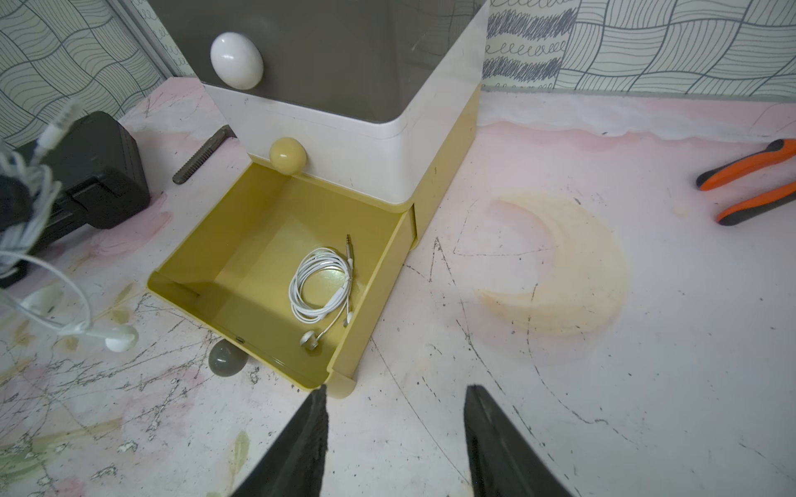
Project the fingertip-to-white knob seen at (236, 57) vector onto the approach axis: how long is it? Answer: 130 mm.
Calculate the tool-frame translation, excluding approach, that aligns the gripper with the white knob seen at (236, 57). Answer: Left by 96 mm, up by 106 mm.
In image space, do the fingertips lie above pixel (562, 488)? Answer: Yes.
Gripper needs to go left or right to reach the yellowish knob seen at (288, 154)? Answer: Left.
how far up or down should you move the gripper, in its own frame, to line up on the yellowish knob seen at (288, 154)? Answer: Up by 48 mm.
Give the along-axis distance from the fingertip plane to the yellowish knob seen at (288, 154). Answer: 165 mm.
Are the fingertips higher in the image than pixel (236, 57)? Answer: No.
